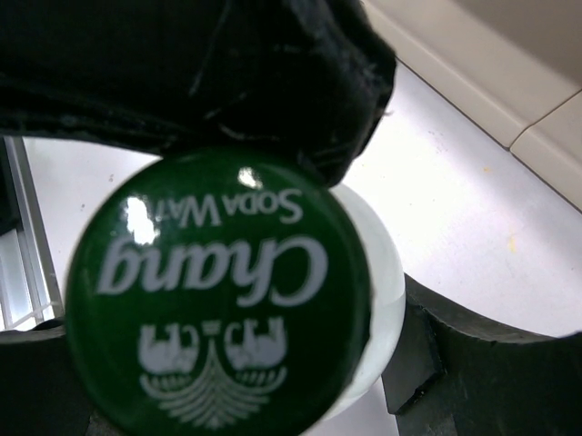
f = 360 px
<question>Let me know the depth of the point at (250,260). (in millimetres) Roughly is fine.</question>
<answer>68</answer>
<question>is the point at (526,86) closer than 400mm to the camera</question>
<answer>Yep</answer>
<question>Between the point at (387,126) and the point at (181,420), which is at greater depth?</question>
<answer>point at (387,126)</answer>
